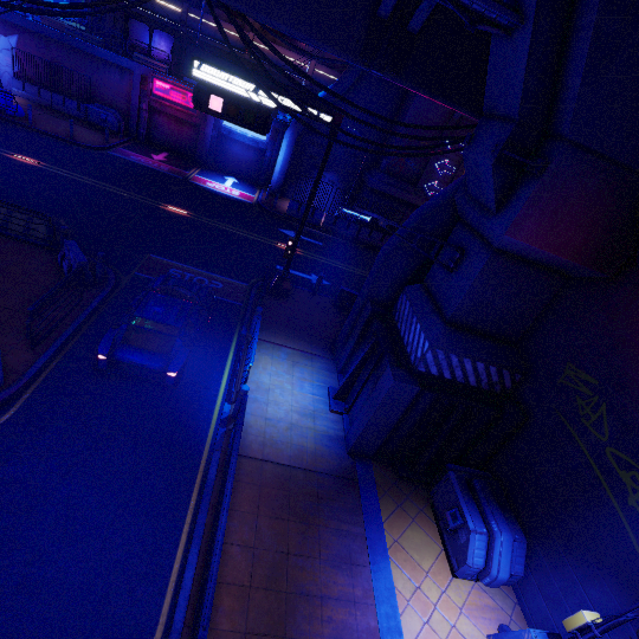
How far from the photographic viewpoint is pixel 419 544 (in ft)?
28.4

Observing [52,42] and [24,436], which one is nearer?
[24,436]

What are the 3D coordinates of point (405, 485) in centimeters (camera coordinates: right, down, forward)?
(229, 449, 1001)

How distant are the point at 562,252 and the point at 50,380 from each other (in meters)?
11.9

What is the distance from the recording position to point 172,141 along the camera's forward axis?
29739 millimetres

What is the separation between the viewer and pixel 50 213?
1545cm

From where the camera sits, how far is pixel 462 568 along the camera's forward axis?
795 centimetres

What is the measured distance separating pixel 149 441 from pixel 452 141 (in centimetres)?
1168

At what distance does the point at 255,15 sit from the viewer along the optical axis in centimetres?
967

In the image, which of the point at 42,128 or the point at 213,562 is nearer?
the point at 213,562

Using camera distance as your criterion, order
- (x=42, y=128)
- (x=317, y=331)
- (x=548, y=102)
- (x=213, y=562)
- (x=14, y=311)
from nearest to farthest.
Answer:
(x=213, y=562) → (x=548, y=102) → (x=14, y=311) → (x=317, y=331) → (x=42, y=128)

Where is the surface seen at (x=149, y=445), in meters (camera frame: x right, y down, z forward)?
(-3.93, 2.93, 8.45)

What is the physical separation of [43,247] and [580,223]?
1556cm

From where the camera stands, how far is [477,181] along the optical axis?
8667mm

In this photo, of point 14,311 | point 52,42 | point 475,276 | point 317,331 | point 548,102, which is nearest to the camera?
point 548,102

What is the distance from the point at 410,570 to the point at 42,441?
8.35 metres

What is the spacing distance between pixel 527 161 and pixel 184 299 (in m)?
8.78

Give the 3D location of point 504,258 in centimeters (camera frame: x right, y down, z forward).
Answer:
(398, -128, 842)

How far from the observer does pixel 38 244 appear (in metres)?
12.9

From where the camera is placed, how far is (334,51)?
33.2 feet

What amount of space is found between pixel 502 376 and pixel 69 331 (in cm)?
1156

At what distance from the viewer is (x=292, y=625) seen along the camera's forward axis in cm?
637

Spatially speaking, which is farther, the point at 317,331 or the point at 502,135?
the point at 317,331
